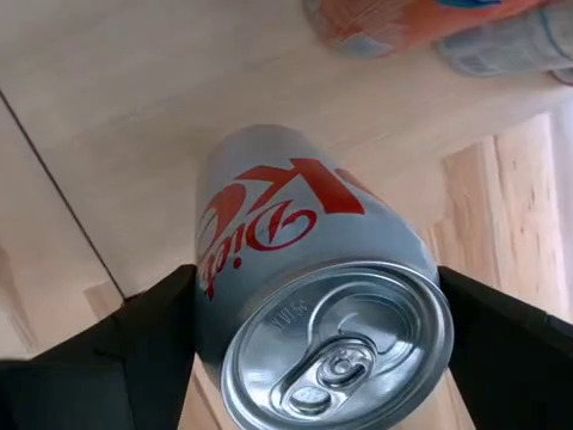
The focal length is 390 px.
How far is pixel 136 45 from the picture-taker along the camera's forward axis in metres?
0.187

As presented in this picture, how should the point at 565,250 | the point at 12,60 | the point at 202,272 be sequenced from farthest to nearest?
the point at 565,250, the point at 12,60, the point at 202,272

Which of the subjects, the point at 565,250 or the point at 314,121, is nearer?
the point at 314,121

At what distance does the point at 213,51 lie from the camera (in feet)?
0.638

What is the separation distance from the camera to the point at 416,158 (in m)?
0.227

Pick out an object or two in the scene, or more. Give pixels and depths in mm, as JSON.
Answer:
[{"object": "silver Diet Coke can", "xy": [309, 239], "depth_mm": 80}]

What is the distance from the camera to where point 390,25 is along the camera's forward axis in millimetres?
138

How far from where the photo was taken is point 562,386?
6.1 cm

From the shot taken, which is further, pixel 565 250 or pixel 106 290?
pixel 565 250

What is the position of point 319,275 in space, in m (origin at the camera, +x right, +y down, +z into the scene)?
(0.006, 0.012, 0.076)

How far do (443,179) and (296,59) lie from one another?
0.147m

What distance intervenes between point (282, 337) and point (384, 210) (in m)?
0.037

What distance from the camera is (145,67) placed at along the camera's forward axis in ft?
0.625

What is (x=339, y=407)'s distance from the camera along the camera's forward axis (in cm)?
8.9

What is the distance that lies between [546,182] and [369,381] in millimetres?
286

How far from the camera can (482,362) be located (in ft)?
0.264

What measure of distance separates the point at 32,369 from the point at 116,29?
0.185m

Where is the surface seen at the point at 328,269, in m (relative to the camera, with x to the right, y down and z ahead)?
(0.008, 0.011, 0.075)
